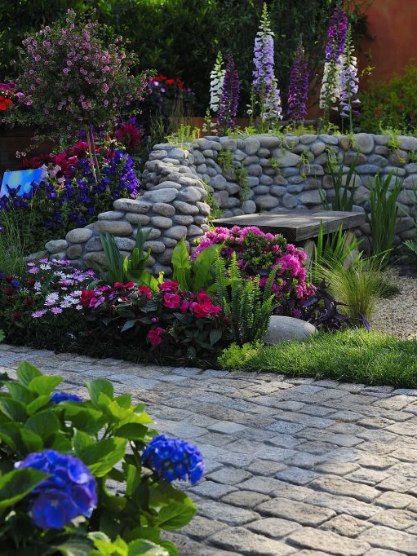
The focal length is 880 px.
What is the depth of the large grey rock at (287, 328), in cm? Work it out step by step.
Endpoints: (267, 328), (316, 331)
True size ≈ 32.3 cm
Size in the image = √((316 − 267)² + (331 − 328)²) = 49 px
Distance from the camera = focal length × true size / size in the image = 880 × 32.3 / 49 = 580.1 cm
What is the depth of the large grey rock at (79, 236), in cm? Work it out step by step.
Endpoints: (65, 237), (93, 234)
True size ≈ 20.9 cm
Size in the image = √((93 − 65)² + (237 − 234)²) = 28 px
Distance from the camera = focal length × true size / size in the image = 880 × 20.9 / 28 = 656.9 cm
